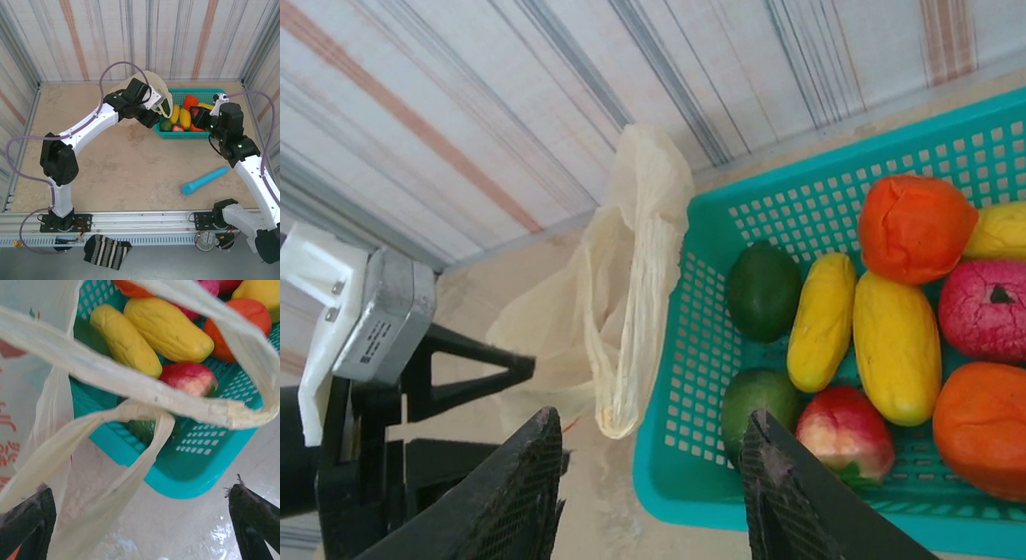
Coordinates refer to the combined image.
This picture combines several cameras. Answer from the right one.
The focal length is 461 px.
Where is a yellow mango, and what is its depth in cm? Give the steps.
Pixel: (892, 344)
Endpoints: (891, 282), (904, 425)
Size in pixels = sqrt((904 - 891)**2 + (425 - 282)**2) = 144 px
Actual size ~ 9.8 cm
Distance from the camera = focal length * actual size / size in pixels = 461 * 9.8 / 144 = 31.4 cm
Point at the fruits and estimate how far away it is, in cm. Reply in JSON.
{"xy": [847, 426], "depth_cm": 29.3}
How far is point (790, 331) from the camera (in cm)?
39.4
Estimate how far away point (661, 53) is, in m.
0.504
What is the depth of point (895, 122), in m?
0.472
